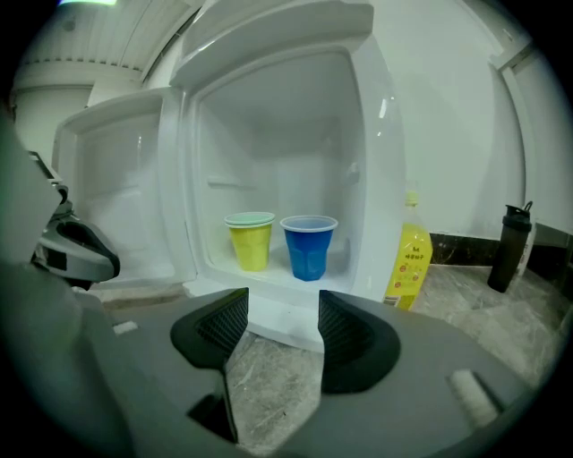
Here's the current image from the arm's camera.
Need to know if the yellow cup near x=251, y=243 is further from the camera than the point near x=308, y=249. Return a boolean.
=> True
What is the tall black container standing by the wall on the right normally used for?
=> It looks like a drink bottle, normally used for carrying and drinking liquids.
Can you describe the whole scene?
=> A gripper with black ridged fingertips faces an open white compartment that looks like a small fridge, with its door swung out to the left. Inside are a blue cup and a yellow cup with a pale green rim. To the right, a yellow package and a black bottle stand on a grey floor near a white wall.
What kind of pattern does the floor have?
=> Grey, marble-like veining
